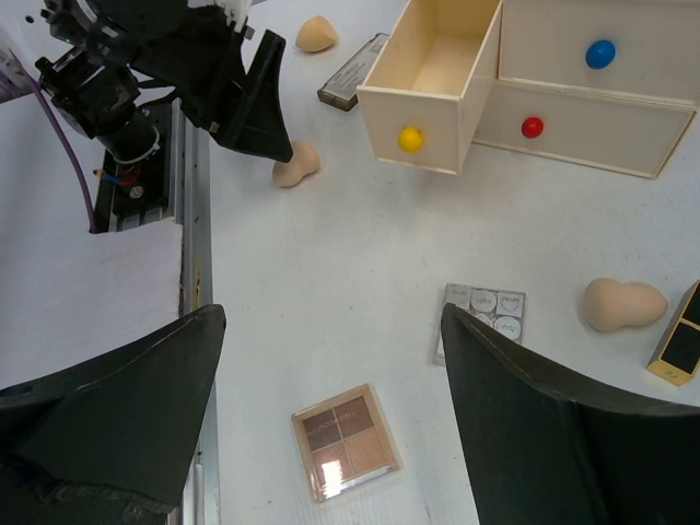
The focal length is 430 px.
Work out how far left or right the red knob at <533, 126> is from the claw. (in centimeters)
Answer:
17.2 cm right
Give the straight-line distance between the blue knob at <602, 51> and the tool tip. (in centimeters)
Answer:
approx. 30.0 cm
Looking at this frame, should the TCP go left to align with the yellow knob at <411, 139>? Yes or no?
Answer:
no
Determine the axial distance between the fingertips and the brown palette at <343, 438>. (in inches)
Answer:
approx. 1.0 in
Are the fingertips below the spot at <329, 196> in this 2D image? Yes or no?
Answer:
yes
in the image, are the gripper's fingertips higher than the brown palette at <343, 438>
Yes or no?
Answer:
yes
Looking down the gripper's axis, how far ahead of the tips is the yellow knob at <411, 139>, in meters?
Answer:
approx. 0.187 m
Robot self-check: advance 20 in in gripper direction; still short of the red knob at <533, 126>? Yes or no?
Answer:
no
